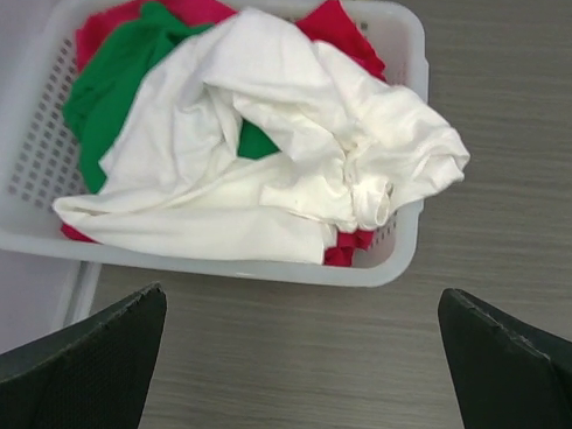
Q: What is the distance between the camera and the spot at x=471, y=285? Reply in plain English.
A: The spot at x=471, y=285 sits 414mm from the camera.
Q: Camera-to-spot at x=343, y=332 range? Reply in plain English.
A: Relative to the camera, the spot at x=343, y=332 sits at a depth of 409mm.
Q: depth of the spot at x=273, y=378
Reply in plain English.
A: The spot at x=273, y=378 appears at a camera distance of 399mm.
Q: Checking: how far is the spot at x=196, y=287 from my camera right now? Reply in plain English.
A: The picture puts the spot at x=196, y=287 at a depth of 438mm.
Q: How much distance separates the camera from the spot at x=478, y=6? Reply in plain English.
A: In camera coordinates, the spot at x=478, y=6 has a depth of 540mm.
